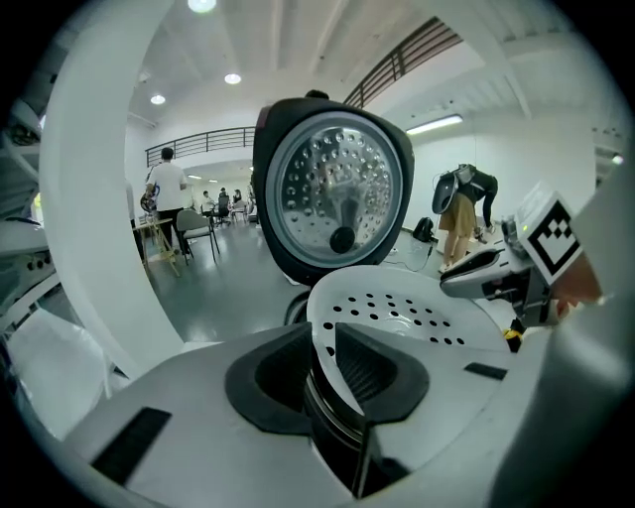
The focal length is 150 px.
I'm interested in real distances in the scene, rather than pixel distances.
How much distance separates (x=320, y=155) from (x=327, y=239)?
4.76 inches

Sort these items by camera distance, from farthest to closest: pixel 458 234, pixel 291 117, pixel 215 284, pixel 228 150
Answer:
pixel 228 150, pixel 215 284, pixel 458 234, pixel 291 117

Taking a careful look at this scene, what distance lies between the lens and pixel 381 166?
21.0cm

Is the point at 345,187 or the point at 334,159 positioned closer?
the point at 334,159

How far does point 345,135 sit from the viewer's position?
0.551 feet

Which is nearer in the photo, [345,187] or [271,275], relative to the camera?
[345,187]

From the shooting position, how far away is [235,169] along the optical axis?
14.462 ft

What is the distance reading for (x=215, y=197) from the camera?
4477mm

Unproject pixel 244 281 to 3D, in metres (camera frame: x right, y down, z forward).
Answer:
(-0.874, 0.333, 1.587)

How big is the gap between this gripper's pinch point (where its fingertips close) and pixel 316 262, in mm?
130

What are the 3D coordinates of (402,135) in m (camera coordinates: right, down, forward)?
(0.128, -0.184, 0.183)

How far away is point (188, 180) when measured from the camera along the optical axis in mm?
3913

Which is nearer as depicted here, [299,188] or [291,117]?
[291,117]

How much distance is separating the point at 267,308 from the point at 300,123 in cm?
136.1

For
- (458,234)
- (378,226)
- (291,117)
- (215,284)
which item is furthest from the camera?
(215,284)

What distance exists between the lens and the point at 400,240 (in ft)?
9.192

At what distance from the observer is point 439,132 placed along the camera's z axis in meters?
1.993

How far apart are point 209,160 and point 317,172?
242.69 inches

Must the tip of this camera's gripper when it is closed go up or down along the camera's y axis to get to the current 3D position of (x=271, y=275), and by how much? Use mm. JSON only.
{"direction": "down", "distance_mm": 222}

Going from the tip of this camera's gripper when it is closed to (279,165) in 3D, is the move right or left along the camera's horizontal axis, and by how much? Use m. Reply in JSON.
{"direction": "left", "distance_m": 0.055}

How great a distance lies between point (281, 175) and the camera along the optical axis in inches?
6.29

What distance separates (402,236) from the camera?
3.060 meters

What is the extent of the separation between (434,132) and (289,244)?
3.834 m

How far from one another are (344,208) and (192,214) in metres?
2.220

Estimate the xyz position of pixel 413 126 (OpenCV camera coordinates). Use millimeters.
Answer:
(1936, -2651, 2287)

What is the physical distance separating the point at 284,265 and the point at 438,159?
142.95 inches

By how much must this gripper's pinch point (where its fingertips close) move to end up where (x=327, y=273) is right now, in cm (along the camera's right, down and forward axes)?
(0.3, -1.9, 13.2)
